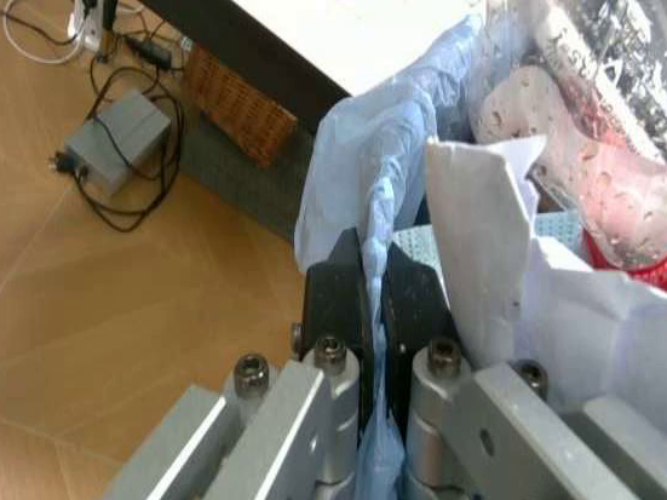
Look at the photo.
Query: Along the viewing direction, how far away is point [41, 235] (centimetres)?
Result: 84.1
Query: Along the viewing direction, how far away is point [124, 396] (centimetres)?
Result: 79.2
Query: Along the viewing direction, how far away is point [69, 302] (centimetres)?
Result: 81.4
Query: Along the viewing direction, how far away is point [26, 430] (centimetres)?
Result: 69.0
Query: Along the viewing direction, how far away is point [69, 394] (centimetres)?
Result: 74.6
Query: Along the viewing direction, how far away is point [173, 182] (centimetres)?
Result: 107.1
